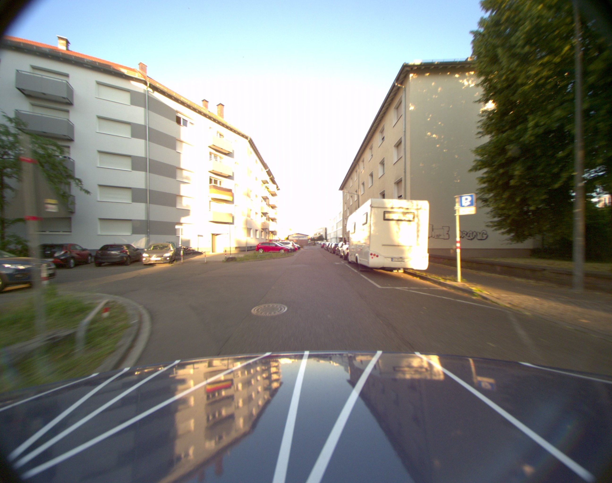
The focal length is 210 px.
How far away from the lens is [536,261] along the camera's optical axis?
1252 cm

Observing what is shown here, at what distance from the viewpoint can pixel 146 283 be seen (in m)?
8.55

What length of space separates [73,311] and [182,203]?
2051cm

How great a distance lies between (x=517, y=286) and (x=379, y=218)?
4.85m

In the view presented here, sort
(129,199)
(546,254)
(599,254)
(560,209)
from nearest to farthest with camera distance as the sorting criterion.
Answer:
(560,209) < (599,254) < (546,254) < (129,199)

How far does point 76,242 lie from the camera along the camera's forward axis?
17.1 m

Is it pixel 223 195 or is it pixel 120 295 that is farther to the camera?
pixel 223 195

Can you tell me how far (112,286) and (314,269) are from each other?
8.73m

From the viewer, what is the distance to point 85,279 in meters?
9.73

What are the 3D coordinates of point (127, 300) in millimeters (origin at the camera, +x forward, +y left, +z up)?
(6250, 5236, -1647)

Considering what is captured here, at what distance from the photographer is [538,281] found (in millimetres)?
6922

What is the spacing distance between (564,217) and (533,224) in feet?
5.14

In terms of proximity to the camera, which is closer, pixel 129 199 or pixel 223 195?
pixel 129 199

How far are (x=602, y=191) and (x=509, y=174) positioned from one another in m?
2.27

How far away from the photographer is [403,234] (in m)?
8.43

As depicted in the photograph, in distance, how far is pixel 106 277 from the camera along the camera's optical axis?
33.8 ft

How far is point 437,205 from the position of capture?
48.5 feet

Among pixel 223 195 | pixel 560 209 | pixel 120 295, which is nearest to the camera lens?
pixel 120 295

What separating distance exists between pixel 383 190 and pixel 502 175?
12655 millimetres

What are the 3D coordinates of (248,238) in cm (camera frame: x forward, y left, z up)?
(2950, 808, 77)

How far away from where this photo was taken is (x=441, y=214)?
48.6 feet

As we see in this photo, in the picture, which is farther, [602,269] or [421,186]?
[421,186]

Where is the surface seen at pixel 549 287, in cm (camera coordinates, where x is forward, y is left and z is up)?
(661, -745, -133)
